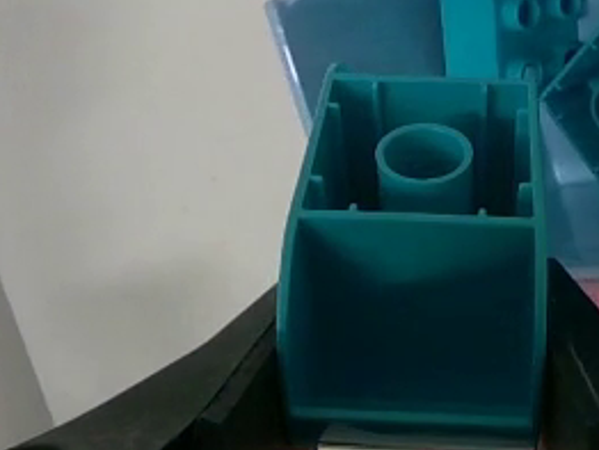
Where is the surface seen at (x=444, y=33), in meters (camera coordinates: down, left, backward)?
(-0.050, -0.037, -0.229)

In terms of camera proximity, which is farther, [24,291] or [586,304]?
[24,291]

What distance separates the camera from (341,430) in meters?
0.12

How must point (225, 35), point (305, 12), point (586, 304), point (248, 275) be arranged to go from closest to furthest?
point (586, 304)
point (305, 12)
point (225, 35)
point (248, 275)

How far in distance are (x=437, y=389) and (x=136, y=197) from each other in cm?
42.5

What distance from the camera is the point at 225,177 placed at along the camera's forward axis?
43.3cm

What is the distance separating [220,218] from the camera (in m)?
0.45

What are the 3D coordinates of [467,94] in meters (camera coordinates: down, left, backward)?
(-0.020, -0.026, -0.139)

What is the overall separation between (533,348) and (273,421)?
0.03 m

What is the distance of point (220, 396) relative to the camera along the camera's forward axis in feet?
0.30

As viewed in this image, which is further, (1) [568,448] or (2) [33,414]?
(2) [33,414]

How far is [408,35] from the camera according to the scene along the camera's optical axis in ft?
0.76

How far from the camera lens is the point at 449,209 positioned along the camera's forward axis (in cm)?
12.8

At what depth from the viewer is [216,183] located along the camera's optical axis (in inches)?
17.43

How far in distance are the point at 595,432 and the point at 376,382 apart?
0.158 ft

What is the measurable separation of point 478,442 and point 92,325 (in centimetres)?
58.4

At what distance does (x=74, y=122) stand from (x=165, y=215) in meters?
0.11

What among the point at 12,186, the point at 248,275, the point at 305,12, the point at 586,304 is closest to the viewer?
the point at 586,304

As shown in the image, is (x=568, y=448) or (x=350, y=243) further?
(x=350, y=243)

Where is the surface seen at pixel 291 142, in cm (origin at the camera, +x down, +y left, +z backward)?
(-3.4, 0.3, -37.5)

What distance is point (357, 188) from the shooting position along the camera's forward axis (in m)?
0.15

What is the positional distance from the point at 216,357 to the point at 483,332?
0.04 meters

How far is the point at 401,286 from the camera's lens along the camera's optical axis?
4.63 inches
